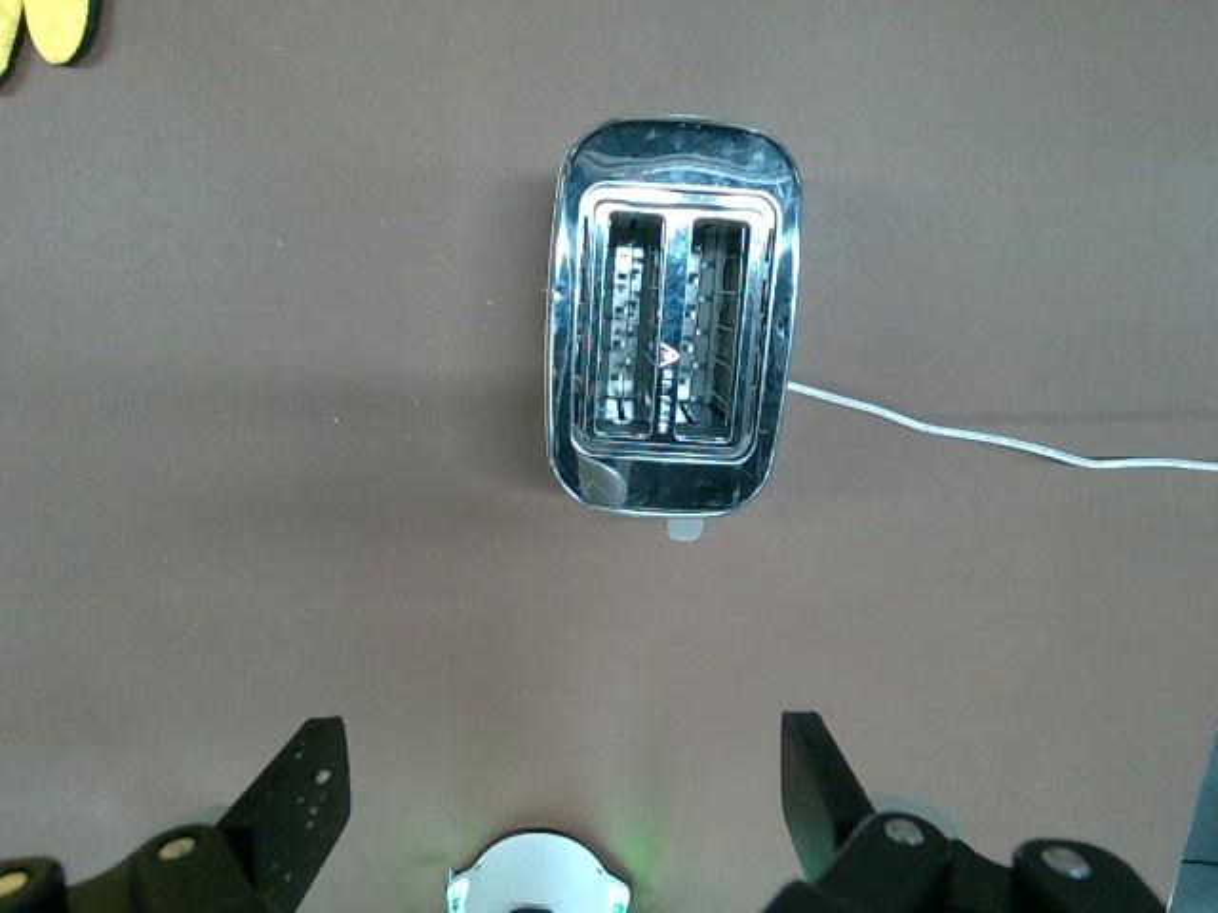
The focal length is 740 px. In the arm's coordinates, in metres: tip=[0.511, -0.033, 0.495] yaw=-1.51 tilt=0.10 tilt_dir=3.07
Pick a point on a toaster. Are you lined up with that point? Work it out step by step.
Toaster: at (672, 371)
Where the gripper would land: (598, 444)
Error right in the image ≈ 0.049 m
Error up in the image ≈ 0.045 m
Image right, in the arm's axes = (cos(yaw), sin(yaw)) = (cos(-1.51), sin(-1.51)) = (0.061, -0.998)
Image up, in the arm's axes = (-sin(yaw), cos(yaw)) = (0.998, 0.061)
Move = error right * image right + error up * image up = 0.049 * (0.061, -0.998) + 0.045 * (0.998, 0.061) = (0.048, -0.046) m
Goal = tip + move = (0.511, -0.033) + (0.048, -0.046) = (0.559, -0.079) m
Length of the move = sqrt(0.048^2 + (-0.046)^2) = 0.066 m
Lined up (within 0.02 m)? 0.066 >= 0.02, so no
